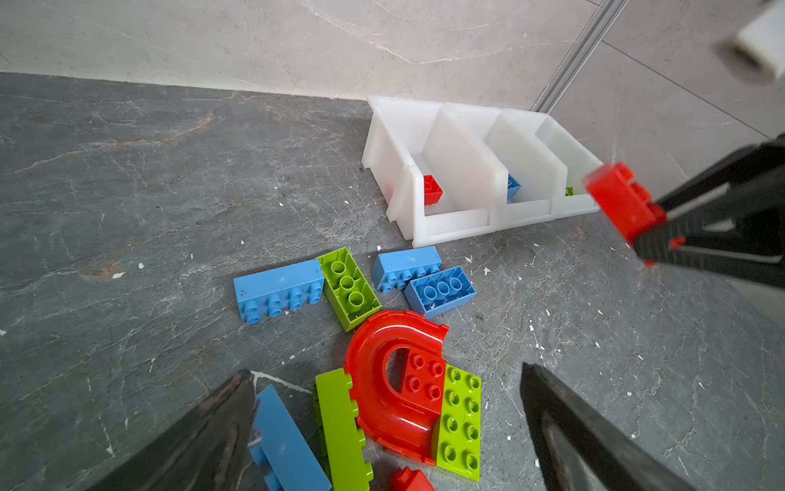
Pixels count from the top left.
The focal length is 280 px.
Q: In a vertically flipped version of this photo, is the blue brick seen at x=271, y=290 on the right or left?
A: Left
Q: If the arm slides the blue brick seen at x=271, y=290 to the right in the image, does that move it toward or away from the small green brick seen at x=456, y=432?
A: Toward
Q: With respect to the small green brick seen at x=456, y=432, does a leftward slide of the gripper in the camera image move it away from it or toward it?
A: Away from it
